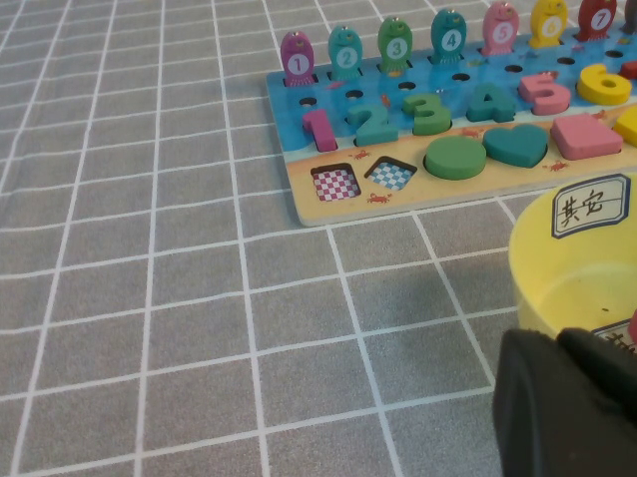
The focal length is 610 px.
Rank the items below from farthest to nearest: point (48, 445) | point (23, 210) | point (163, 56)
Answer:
point (163, 56) > point (23, 210) > point (48, 445)

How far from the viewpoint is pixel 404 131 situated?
0.380 m

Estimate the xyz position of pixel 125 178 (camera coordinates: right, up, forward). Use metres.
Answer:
(-0.118, 0.037, 0.374)

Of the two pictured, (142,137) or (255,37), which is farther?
(255,37)

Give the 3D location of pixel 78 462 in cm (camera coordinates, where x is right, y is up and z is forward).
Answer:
(-9.2, -8.6, 23.3)

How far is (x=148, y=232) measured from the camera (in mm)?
334

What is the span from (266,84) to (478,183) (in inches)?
7.52

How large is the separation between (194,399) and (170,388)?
0.013 meters

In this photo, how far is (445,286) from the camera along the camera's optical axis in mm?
287

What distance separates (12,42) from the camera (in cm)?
54.4

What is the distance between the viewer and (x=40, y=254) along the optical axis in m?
0.327

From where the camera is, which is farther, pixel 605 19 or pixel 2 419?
pixel 605 19

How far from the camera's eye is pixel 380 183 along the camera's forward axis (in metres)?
0.343

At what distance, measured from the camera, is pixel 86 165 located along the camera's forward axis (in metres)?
0.388

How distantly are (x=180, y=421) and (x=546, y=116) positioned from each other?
0.920ft

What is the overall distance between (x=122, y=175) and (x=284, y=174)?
10.1 centimetres

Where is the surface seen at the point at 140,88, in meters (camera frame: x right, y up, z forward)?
(-0.134, 0.113, 0.462)

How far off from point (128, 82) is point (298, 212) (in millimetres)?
220

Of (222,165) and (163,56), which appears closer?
(222,165)

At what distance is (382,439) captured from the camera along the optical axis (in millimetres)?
231

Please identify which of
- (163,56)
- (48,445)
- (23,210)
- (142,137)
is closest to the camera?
(48,445)

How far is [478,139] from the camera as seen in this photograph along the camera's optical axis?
1.197 feet

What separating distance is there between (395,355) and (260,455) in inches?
2.76
